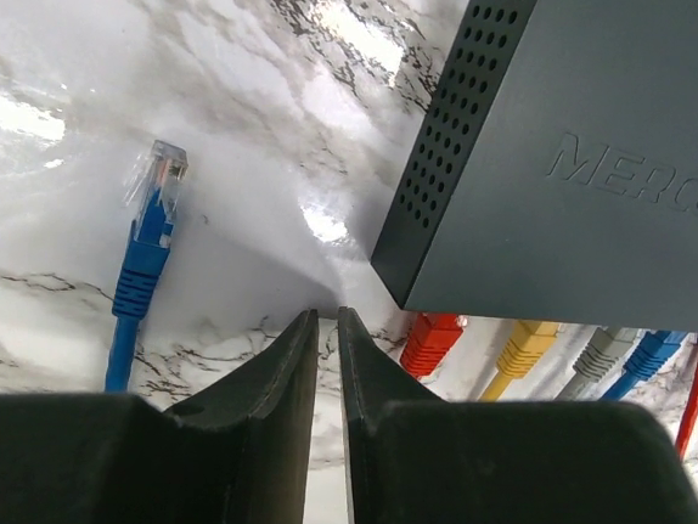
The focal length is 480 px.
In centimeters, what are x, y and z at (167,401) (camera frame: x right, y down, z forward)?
(-5.8, 4.5, 15.1)

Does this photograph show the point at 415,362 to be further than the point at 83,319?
Yes

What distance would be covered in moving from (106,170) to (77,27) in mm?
30

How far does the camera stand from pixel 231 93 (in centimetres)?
10.9

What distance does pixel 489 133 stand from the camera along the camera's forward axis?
4.25 inches

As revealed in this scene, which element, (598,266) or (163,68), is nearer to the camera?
(163,68)

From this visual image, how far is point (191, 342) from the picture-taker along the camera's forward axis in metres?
0.14

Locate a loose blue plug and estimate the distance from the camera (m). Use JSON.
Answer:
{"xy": [151, 201], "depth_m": 0.114}

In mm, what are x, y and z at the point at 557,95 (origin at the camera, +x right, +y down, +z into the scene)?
(48, -38, 108)

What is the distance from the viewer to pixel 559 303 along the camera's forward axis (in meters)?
0.15

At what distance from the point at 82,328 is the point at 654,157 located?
0.532ft

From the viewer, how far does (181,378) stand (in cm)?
14.8

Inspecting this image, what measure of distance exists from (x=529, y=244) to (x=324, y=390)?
0.288ft

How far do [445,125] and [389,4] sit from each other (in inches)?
1.23

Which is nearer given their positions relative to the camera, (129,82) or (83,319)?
(129,82)

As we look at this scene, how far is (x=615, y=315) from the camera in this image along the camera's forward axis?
0.16m

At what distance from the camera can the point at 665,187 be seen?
0.14 m

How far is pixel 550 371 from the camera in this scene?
8.31 inches
